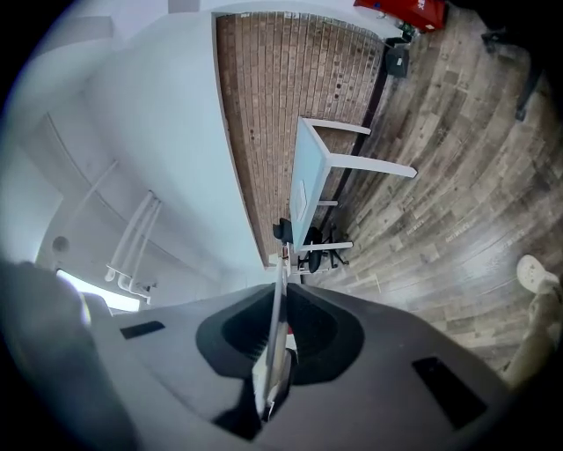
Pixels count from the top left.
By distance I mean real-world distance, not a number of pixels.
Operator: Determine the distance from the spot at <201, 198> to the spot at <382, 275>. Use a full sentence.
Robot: The 3D distance between the spot at <201, 198> and the spot at <382, 275> comes to 2.40 m.
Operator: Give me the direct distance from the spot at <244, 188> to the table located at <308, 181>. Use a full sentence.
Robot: The estimated distance from the table located at <308, 181> to the spot at <244, 188> is 1.21 m.
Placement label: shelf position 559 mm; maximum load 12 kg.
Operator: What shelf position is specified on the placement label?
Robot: 559 mm
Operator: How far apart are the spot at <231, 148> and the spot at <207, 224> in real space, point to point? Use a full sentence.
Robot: The distance from the spot at <231, 148> to the spot at <207, 224> is 1.52 m.
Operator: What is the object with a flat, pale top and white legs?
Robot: A table
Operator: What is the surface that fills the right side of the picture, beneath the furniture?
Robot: It is a floor with a wood-plank pattern.
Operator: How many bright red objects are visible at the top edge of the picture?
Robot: One
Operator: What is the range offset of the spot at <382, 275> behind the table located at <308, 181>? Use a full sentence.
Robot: Compared with the table located at <308, 181>, the spot at <382, 275> is farther from the lens by 0.20 m.
